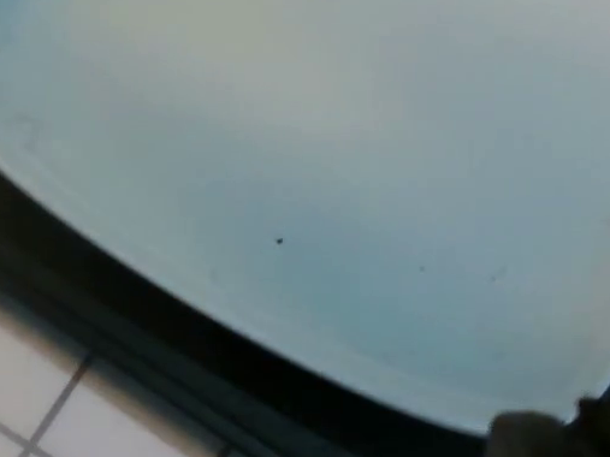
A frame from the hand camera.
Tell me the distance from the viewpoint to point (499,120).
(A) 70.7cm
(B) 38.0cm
(B)
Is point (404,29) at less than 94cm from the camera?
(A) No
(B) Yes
(B)
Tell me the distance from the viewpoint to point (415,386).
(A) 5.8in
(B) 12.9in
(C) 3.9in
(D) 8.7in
(B)
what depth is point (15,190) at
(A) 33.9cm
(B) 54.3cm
(A)
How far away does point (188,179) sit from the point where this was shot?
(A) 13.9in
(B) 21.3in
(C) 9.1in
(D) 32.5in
(A)
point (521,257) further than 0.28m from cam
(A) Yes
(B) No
(A)
